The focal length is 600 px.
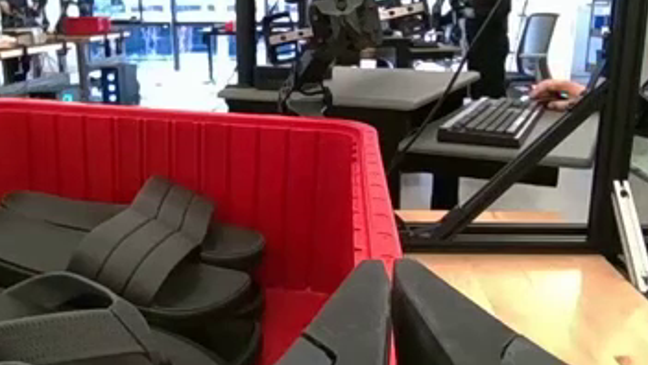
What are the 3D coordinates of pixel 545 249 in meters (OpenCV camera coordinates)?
(0.301, 0.092, 0.809)

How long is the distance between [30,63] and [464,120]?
4546 mm

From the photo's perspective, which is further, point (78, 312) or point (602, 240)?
point (602, 240)

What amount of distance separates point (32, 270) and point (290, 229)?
256mm

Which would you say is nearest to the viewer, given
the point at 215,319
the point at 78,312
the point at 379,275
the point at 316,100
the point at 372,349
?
the point at 372,349

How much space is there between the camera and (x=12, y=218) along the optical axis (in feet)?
1.767

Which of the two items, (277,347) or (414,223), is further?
(414,223)

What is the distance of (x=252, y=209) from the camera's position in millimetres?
632

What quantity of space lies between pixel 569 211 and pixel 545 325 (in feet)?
1.383

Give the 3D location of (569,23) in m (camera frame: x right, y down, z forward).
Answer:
(2.168, -1.409, 5.213)

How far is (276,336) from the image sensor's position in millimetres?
574

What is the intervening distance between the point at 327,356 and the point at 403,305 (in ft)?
0.078

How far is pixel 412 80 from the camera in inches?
57.52

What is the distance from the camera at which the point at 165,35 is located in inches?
230.24

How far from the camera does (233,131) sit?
2.012 ft

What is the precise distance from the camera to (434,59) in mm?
3768

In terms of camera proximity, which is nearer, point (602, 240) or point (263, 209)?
point (263, 209)

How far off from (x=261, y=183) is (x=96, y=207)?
0.168m

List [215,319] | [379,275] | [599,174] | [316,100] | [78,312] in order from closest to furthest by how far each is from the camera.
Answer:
[379,275] < [78,312] < [215,319] < [599,174] < [316,100]

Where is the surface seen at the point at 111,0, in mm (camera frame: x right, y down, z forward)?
(-2038, -1748, 5721)

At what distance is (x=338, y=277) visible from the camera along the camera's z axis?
2.087 ft

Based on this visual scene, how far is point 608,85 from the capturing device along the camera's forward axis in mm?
748

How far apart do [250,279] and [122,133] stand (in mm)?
215
